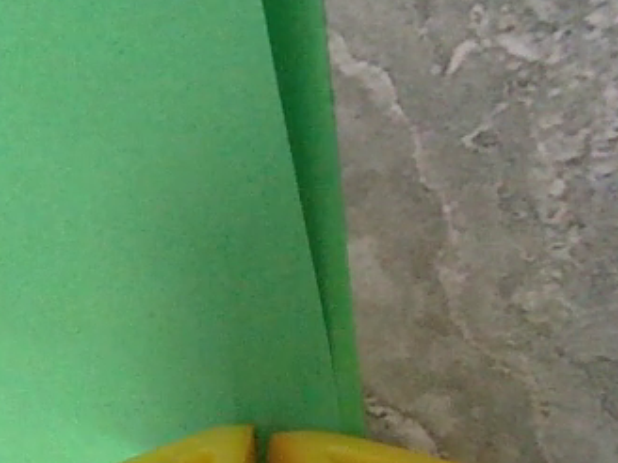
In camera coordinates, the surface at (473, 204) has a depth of 2.8 in.
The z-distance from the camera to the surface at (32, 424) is 4.0 in.
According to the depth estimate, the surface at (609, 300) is 2.8 in from the camera.
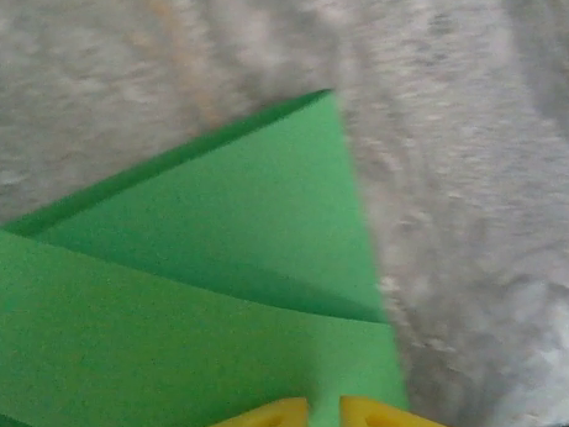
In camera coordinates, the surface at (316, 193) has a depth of 3.9 in.
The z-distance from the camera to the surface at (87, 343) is 2.8 in.
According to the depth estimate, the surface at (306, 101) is 3.8 in from the camera.
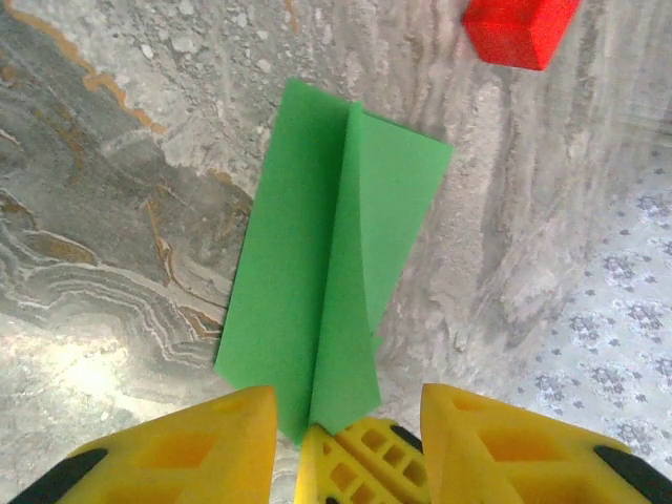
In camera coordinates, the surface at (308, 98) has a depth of 5.0 in.
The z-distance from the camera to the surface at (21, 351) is 3.9 in.
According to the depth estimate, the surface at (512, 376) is 22.4 in from the camera.
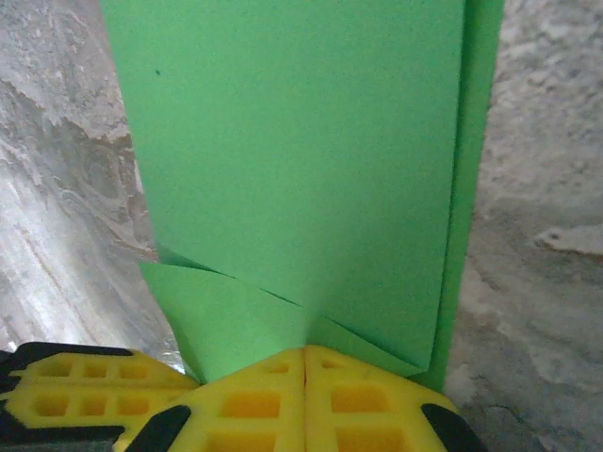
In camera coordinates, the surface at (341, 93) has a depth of 2.5 in.
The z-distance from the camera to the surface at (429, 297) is 2.6 in.
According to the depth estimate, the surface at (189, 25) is 3.3 in from the camera.
